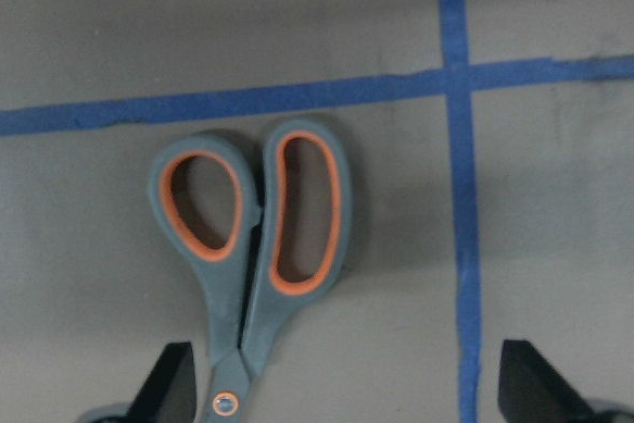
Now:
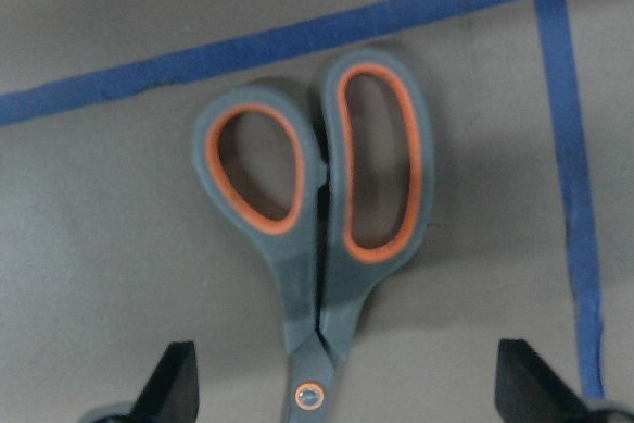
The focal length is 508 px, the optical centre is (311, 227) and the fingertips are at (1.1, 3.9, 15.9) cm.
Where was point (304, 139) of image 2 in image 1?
[244, 186]
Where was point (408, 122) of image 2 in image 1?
[333, 182]
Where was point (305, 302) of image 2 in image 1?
[231, 322]
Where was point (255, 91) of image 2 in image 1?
[208, 141]
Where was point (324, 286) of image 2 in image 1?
[248, 310]
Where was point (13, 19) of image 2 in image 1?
[4, 49]
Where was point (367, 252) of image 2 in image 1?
[287, 286]
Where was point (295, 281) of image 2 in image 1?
[224, 303]
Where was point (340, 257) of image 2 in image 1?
[264, 287]
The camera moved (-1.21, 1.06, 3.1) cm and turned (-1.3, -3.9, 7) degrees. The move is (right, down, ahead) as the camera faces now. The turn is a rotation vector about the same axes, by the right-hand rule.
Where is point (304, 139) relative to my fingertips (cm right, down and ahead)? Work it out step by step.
Same point in image 1: (244, 186)
Lens distortion: small
Without the rotation = (244, 186) rotated by (1.3, 3.9, -7) degrees = (274, 181)
Disparity in y = 181 − 139 = 42 px
Pixels from centre = 181 − 227 = -46 px
Depth = (focal length × move down − pixels from centre × move ahead) / disparity = (508 × 1.06 − (-46) × 3.1) / 42 = (538.48 − (-142.6)) / 42 = 681.08 / 42 = 16.2 cm
Right of the camera = (x − centre x) × depth / focal length = (304 − 311) × 16.2 / 508 = -0.2 cm
Down from the camera = (y − centre y) × depth / focal length = (139 − 227) × 16.2 / 508 = -2.8 cm
From the fingertips = (right, down, depth) − fingertips = (-0.2, -2.8, 16.2) − (1.1, 3.9, 15.9) = (-1.3, -6.7, 0.3) cm
Would closing now pinch that exact spot? no
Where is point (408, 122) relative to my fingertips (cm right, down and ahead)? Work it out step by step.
Same point in image 1: (333, 182)
Lens distortion: small
Without the rotation = (333, 182) rotated by (1.3, 3.9, -7) degrees = (361, 166)
Disparity in x = 361 − 408 = -47 px
Pixels from centre = 361 − 311 = 50 px
Depth = (focal length × move right − pixels from centre × move ahead) / disparity = (508 × (-1.21) − 50 × 3.1) / (-47) = (-614.68 − 155) / (-47) = -769.68 / (-47) = 16.4 cm
Right of the camera = (x − centre x) × depth / focal length = (408 − 311) × 16.4 / 508 = 3.1 cm
Down from the camera = (y − centre y) × depth / focal length = (122 − 227) × 16.4 / 508 = -3.4 cm
From the fingertips = (right, down, depth) − fingertips = (3.1, -3.4, 16.4) − (1.1, 3.9, 15.9) = (2.0, -7.3, 0.5) cm
Would closing now pinch that exact spot? no
